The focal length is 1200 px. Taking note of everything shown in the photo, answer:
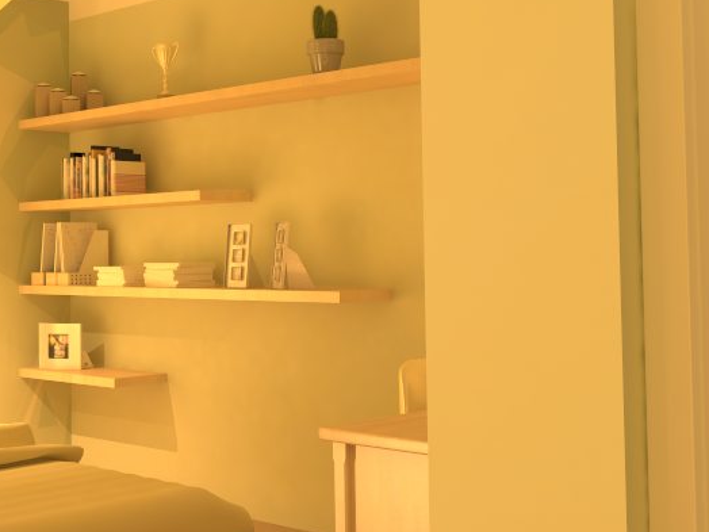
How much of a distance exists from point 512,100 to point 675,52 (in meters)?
0.24

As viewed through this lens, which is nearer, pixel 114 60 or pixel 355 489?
pixel 355 489

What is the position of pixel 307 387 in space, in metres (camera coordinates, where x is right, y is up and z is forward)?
(-0.19, -0.49, 4.87)

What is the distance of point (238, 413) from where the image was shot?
16.9ft

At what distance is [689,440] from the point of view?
1707 millimetres

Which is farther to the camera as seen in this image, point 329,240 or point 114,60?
point 114,60

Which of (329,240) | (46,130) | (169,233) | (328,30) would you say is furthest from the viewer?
(46,130)

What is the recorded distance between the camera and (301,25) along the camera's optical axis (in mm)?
4854

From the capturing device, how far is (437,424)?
1918 mm

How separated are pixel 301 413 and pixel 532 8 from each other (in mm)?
3293

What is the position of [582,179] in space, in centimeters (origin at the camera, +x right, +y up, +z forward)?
(32, 12, 174)

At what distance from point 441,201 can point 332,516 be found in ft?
10.2

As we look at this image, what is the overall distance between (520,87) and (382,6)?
9.39 ft

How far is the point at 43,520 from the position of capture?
3145 mm

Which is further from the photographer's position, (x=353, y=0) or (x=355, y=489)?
(x=353, y=0)

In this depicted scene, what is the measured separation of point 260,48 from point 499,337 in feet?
11.1

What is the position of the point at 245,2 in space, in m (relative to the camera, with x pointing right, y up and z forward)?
(-0.46, 1.13, 5.07)

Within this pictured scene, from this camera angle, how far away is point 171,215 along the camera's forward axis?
5.42m

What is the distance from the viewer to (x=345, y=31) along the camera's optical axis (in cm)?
470

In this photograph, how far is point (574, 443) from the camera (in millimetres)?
1758

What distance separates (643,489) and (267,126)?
346cm

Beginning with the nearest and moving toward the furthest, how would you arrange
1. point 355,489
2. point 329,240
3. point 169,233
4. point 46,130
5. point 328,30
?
point 355,489
point 328,30
point 329,240
point 169,233
point 46,130

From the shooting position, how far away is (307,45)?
4494 millimetres
